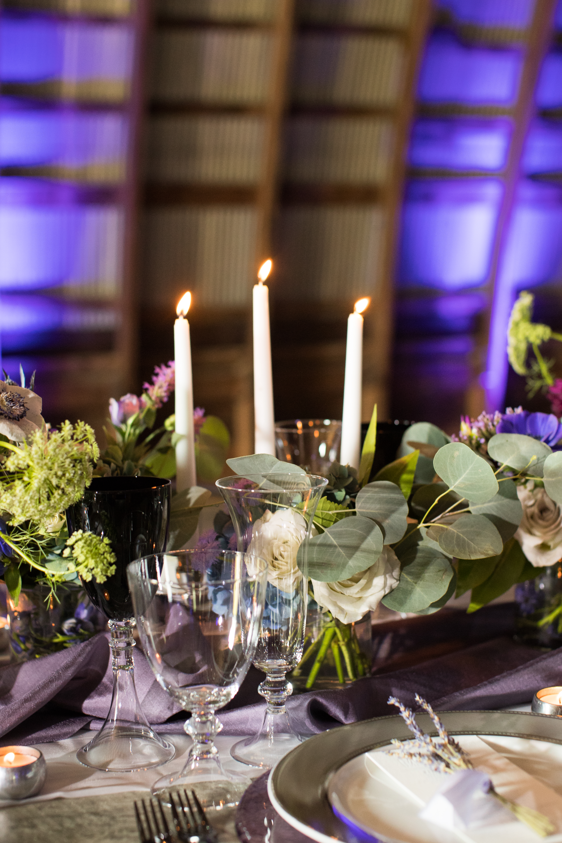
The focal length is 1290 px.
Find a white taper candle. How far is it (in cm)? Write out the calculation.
Location: (184, 399)
Edges: (182, 298), (185, 488)
Span in pixels = √((185 − 182)² + (488 − 298)²) = 190 px
Real span ≈ 15.8 cm
Distance = focal length × real span / span in pixels = 1290 × 15.8 / 190 = 107.3 cm
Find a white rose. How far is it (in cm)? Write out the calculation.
Location: (360, 589)
Edges: (323, 608), (399, 565)
Span in pixels = √((399 − 323)² + (608 − 565)²) = 87 px
Real span ≈ 6.6 cm
Distance = focal length × real span / span in pixels = 1290 × 6.6 / 87 = 97.9 cm
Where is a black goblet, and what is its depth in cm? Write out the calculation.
Location: (130, 543)
Edges: (122, 477), (125, 770)
Span in pixels = √((125 − 122)² + (770 − 477)²) = 293 px
Real span ≈ 21.3 cm
Distance = focal length × real span / span in pixels = 1290 × 21.3 / 293 = 93.8 cm
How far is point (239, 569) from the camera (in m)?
0.875
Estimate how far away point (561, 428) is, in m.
1.093
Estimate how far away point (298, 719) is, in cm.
96.2
